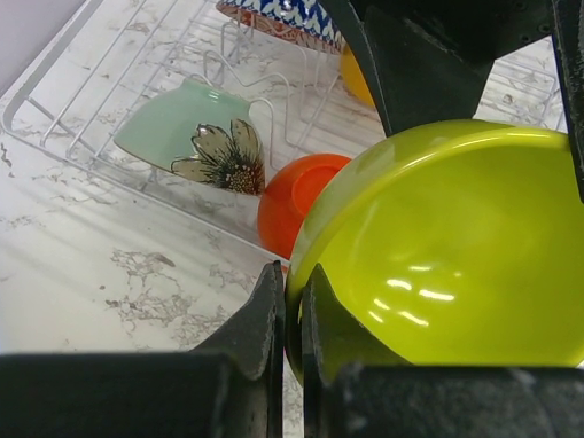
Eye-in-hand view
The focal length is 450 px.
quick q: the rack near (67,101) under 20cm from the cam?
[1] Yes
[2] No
[2] No
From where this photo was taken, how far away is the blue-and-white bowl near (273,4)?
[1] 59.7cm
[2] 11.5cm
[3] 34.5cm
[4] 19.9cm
[3] 34.5cm
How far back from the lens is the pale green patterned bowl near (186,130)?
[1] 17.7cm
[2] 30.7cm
[2] 30.7cm
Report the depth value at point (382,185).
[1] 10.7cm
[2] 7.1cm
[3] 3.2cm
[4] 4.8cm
[1] 10.7cm
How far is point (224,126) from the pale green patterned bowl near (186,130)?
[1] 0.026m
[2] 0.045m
[1] 0.026m
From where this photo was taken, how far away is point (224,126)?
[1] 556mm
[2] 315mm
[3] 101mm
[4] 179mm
[2] 315mm
